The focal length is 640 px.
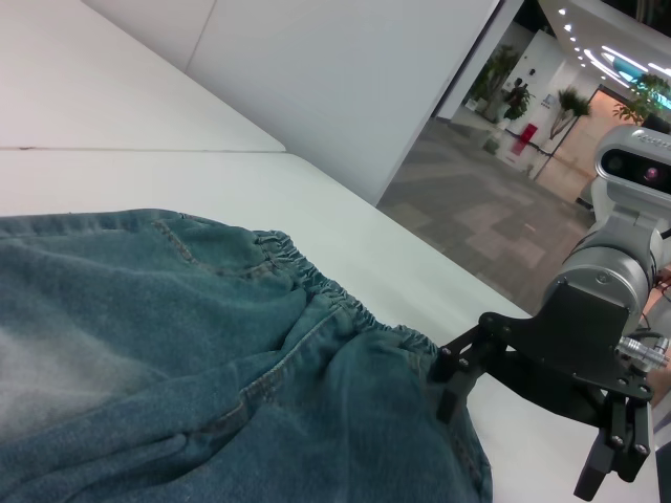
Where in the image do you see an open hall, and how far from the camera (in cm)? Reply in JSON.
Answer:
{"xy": [472, 209], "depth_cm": 427.9}

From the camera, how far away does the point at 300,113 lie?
0.951 meters

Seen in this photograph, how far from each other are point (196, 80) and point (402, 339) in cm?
67.6

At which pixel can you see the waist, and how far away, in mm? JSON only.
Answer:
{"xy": [316, 289], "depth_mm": 502}

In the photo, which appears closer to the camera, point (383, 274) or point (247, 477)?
point (247, 477)

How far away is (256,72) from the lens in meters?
0.964

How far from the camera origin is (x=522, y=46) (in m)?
5.459

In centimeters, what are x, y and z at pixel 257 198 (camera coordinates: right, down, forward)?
(-7.8, -6.1, 69.4)

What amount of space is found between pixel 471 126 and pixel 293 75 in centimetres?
506.4

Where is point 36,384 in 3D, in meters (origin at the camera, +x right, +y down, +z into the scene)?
(-0.137, 0.061, 0.302)

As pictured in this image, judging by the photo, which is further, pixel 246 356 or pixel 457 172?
pixel 457 172

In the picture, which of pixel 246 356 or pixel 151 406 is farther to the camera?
pixel 246 356

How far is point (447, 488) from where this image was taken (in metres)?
0.350

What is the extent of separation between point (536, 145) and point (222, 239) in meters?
5.519

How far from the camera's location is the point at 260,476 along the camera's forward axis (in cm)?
30.3

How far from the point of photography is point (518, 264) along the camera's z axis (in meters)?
3.648

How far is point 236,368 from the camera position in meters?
0.357

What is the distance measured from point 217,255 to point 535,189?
19.922 feet

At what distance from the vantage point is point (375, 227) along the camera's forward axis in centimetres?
81.8
